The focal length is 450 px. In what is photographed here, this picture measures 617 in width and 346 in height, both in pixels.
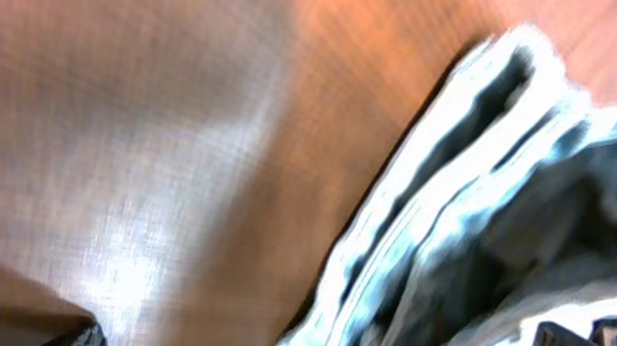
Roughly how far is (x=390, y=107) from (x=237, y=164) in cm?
4.7

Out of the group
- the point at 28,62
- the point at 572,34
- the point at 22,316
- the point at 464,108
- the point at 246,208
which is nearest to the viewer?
the point at 28,62

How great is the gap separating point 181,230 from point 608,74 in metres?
0.211

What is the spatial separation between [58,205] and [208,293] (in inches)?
1.89

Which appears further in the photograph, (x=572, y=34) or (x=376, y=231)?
(x=572, y=34)

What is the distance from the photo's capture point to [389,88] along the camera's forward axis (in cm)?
11.6

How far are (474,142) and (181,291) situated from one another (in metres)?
0.101

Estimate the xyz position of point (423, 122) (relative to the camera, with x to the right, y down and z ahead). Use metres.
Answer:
(0.034, -0.015, 0.130)

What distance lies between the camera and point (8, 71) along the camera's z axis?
0.064 m

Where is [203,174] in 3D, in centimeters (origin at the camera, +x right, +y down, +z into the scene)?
(-2.2, 0.0, 9.4)

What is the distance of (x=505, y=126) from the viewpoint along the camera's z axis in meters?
0.145

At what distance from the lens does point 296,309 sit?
14.6 cm

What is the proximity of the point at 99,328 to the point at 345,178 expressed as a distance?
0.231 feet

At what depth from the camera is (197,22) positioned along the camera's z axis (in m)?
0.076

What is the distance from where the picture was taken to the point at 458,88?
13.0 centimetres

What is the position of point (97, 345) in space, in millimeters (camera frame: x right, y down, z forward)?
(-45, 37, 94)

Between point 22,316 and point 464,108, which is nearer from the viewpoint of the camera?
point 22,316

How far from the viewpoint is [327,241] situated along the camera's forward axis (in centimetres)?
13.6

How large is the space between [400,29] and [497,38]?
0.143 feet

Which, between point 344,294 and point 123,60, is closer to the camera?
point 123,60

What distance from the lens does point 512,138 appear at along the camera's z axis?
149 millimetres

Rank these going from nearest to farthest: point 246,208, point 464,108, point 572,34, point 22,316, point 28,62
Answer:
point 28,62, point 22,316, point 246,208, point 464,108, point 572,34

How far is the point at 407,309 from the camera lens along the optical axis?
0.520 ft
